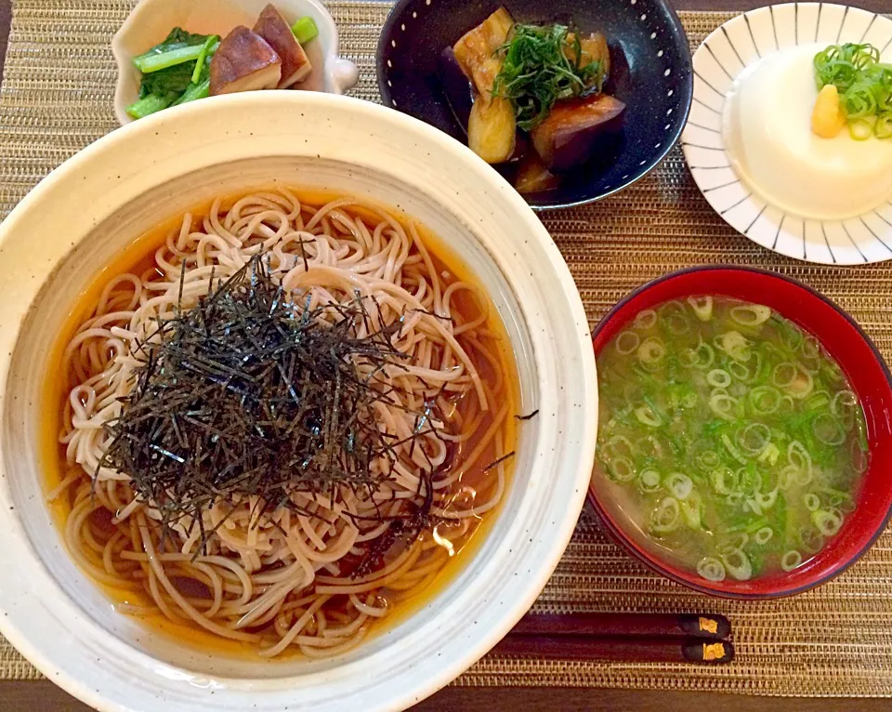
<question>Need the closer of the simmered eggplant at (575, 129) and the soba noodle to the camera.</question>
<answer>The soba noodle</answer>
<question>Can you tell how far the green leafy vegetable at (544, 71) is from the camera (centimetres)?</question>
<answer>41.3 cm</answer>
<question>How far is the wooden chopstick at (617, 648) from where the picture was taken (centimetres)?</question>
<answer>37.8 cm</answer>
